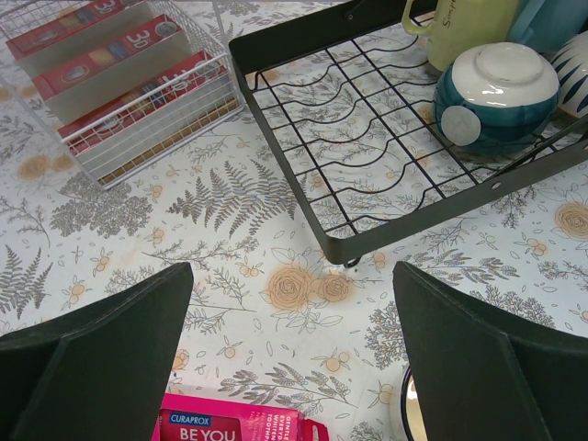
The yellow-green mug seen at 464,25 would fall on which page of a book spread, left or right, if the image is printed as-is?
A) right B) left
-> A
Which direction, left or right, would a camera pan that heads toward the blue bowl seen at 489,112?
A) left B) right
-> B
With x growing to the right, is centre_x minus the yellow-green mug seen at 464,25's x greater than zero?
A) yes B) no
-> B
